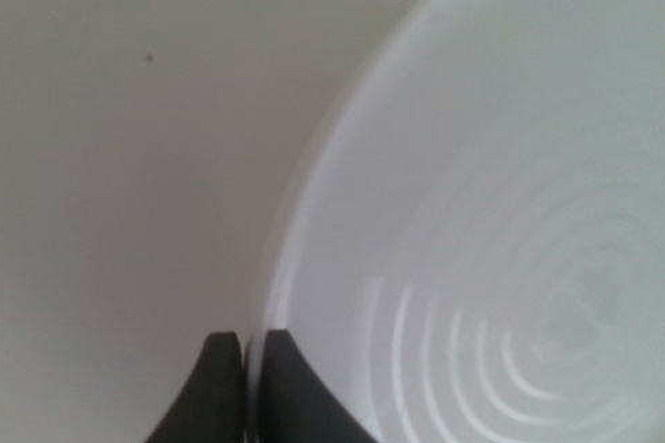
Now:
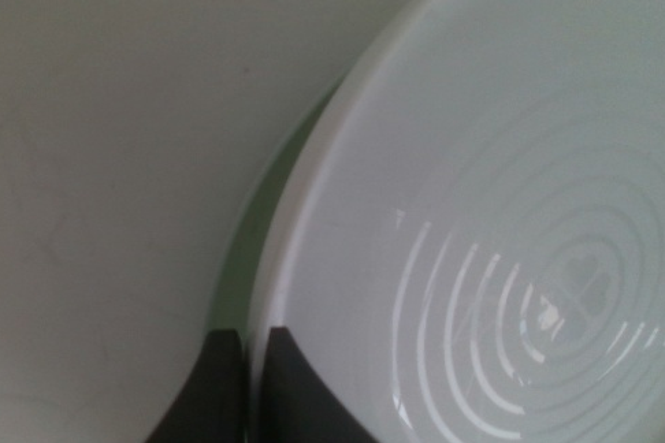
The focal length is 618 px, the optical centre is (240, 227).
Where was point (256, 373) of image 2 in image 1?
on the gripper
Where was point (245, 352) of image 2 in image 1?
on the gripper
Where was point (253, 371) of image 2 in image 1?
on the gripper
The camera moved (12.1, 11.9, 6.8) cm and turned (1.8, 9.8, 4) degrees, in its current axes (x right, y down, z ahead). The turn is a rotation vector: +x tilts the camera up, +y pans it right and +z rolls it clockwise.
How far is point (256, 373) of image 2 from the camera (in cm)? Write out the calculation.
In image 1: it moves with the camera, so can't triangulate
Estimated depth ≈ 10.7 cm
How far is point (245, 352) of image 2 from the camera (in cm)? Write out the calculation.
In image 1: it moves with the camera, so can't triangulate
Estimated depth ≈ 11.4 cm
